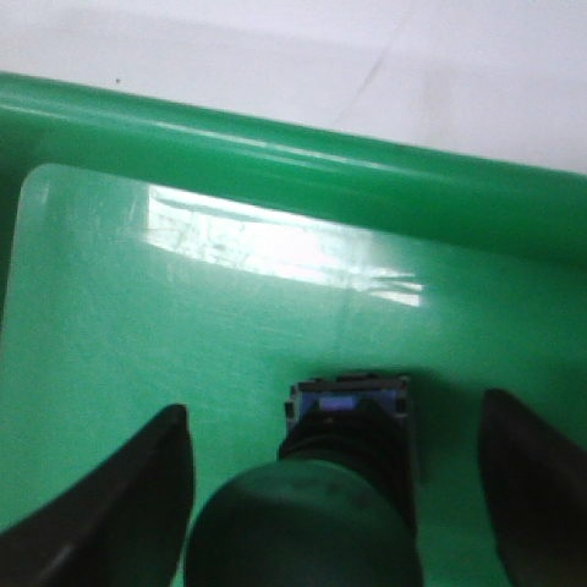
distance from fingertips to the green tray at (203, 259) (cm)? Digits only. 8.2
